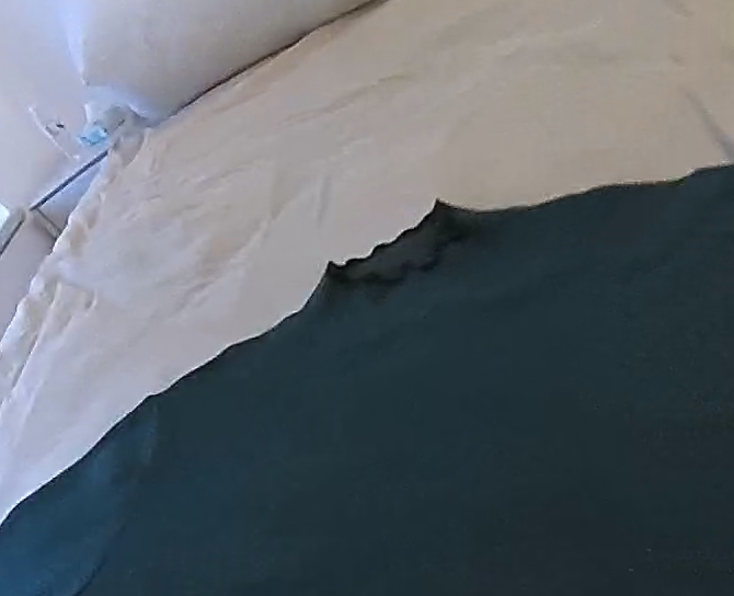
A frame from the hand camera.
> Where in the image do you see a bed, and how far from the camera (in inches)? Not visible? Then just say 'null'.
(630, 31), 23.0 inches
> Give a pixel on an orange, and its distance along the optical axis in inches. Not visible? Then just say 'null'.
null
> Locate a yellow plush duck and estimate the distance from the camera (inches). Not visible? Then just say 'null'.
null
